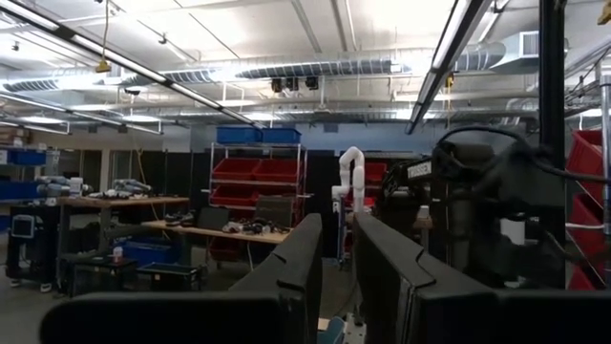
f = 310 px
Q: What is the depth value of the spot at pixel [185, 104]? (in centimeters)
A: The spot at pixel [185, 104] sits about 507.4 cm away.
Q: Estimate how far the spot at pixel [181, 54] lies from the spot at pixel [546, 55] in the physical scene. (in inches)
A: ~164.7 in
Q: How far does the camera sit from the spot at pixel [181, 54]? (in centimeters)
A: Close to 400.3 cm.
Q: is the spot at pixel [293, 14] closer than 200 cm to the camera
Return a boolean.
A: False
